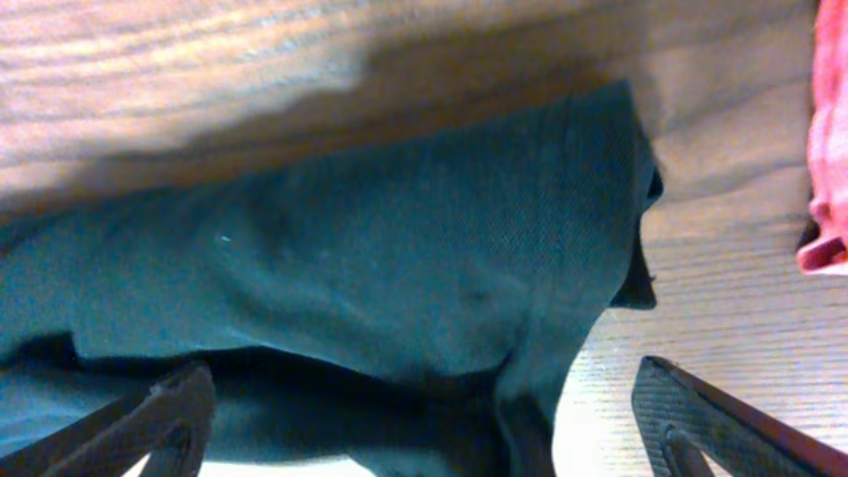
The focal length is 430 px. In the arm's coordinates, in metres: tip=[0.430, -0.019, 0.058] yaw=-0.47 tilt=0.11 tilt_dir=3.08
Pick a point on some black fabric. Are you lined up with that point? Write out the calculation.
Black fabric: at (387, 280)
Where the gripper would land: (428, 325)
Gap right in the picture ≈ -0.010 m
Gap up in the picture ≈ 0.016 m
Picture right, in the arm's axes = (cos(yaw), sin(yaw)) = (cos(-0.47), sin(-0.47)) = (0.892, -0.453)
Picture up, in the arm's axes = (-sin(yaw), cos(yaw)) = (0.453, 0.892)
Move = gap right * picture right + gap up * picture up = -0.010 * (0.892, -0.453) + 0.016 * (0.453, 0.892) = (-0.002, 0.019) m
Target = tip + move = (0.430, -0.019) + (-0.002, 0.019) = (0.428, 0.000) m
Distance to move = sqrt((-0.002)^2 + 0.019^2) = 0.019 m
Lined up (within 0.02 m)? 0.019 < 0.02, so yes
